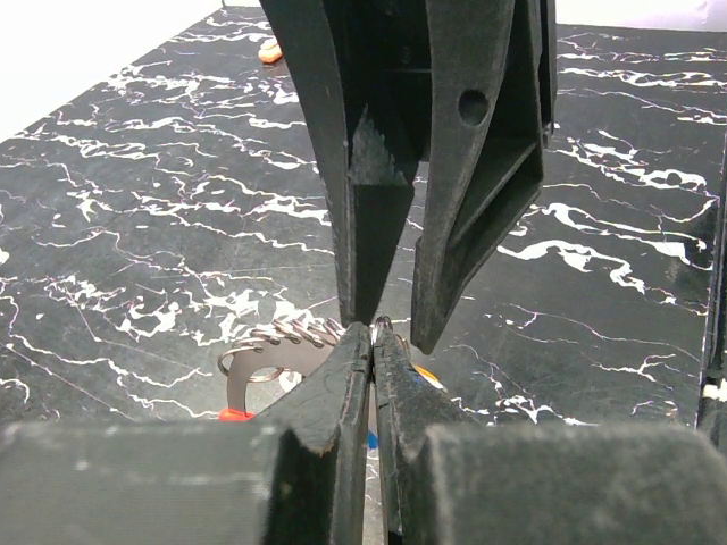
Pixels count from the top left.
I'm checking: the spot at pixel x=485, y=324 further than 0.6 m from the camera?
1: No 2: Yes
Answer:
1: No
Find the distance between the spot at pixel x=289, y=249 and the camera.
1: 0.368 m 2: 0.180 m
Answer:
1: 0.368 m
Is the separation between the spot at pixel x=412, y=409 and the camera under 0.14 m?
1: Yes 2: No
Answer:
1: Yes
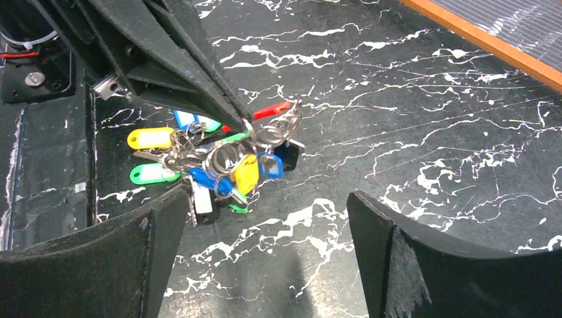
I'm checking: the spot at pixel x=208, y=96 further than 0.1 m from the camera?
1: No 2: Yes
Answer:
2: Yes
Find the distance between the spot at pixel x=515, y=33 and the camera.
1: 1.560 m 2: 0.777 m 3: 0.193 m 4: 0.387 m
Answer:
4: 0.387 m
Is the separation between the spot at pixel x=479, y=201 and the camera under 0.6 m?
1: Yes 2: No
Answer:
1: Yes
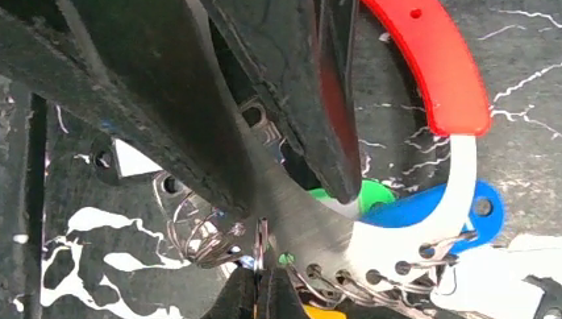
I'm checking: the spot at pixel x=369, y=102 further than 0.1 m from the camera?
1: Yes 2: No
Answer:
1: Yes
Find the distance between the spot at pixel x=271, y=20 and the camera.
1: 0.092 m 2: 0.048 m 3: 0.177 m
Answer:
1: 0.092 m
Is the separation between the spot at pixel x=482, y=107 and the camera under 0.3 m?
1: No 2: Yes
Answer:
2: Yes
